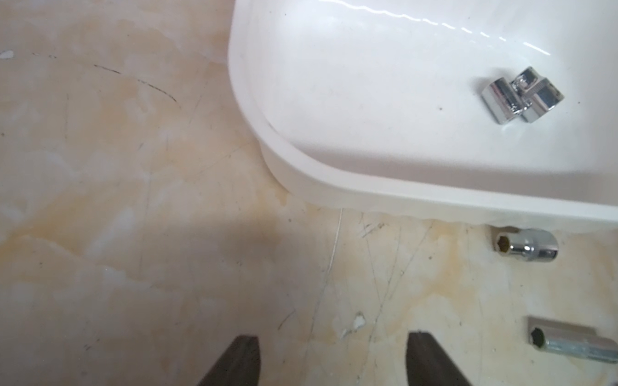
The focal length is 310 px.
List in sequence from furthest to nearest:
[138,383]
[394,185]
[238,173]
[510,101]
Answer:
[510,101], [238,173], [138,383], [394,185]

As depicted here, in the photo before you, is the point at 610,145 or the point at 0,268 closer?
the point at 0,268

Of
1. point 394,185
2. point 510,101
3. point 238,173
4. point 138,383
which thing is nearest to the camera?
point 394,185

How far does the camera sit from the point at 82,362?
137 mm

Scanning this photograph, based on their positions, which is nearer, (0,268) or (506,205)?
(506,205)

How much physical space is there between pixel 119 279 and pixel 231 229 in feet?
0.168

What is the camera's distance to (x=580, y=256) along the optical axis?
0.596 feet

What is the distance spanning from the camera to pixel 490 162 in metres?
0.189

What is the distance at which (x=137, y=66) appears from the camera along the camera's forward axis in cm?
18.0

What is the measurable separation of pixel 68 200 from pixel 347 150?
0.139 metres

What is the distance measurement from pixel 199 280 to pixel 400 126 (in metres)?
0.137

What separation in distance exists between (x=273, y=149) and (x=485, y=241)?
0.142 m

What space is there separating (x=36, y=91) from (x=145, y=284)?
0.112 metres

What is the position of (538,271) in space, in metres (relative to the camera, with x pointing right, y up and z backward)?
(0.135, -0.043, -0.175)

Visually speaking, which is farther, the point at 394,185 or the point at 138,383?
the point at 138,383

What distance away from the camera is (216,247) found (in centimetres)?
15.7

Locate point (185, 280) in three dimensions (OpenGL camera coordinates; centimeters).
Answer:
(-5.7, -3.7, -15.1)

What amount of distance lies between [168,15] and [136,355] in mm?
175

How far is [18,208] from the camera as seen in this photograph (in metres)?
0.151

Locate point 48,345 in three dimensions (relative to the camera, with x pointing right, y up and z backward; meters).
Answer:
(-0.105, -0.057, -0.137)

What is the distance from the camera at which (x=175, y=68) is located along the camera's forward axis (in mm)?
183

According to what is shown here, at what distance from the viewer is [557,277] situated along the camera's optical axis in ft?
0.577

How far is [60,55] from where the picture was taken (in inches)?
6.91
